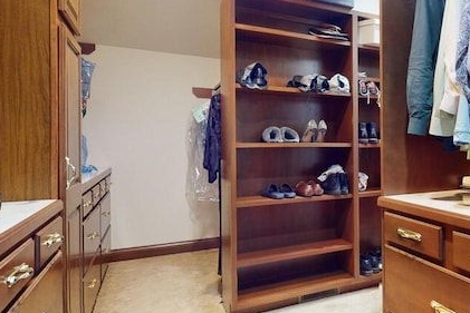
Which is farther away in this picture, the spot at pixel (182, 98) or the wooden shelving unit seen at (252, 164)?

The spot at pixel (182, 98) is farther.

Measure the straight-line distance from the wooden shelf board seen at (293, 252) to the wooden shelving unit seen at (252, 164). Round it.

Roughly 64 centimetres in a straight line.

What's the distance to the spot at pixel (276, 302) from the camera position? Round it.

The spot at pixel (276, 302) sits about 216 centimetres away.

Quick one: depth of the wooden shelf board seen at (293, 252)? Round it.

Looks like 227 centimetres.

Work out how far the spot at pixel (353, 273) is from the camera's viewpoint. Round it.

I'd estimate 236 centimetres.

depth of the spot at pixel (338, 86)
Round it.

It's about 230 centimetres away.

